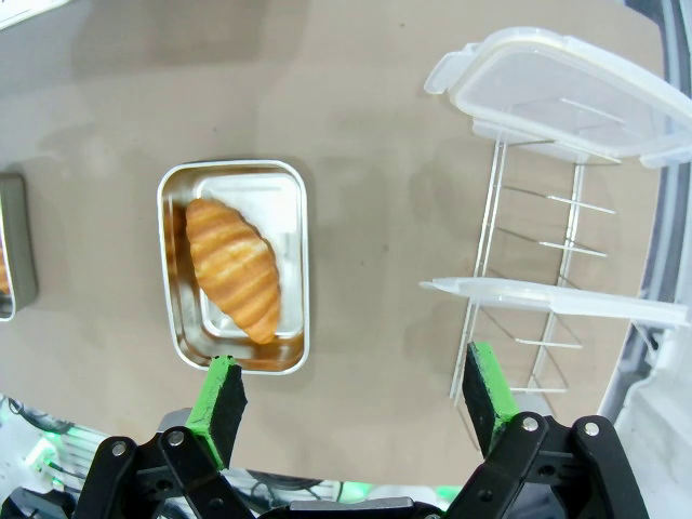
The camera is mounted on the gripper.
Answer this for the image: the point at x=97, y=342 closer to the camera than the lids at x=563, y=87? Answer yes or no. No.
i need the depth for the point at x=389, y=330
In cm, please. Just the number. 38.4
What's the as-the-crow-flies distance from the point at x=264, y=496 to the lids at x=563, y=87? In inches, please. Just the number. 28.8
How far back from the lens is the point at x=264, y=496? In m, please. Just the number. 0.624
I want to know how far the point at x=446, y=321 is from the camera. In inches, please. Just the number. 15.0
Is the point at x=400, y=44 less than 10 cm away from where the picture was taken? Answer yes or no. No.
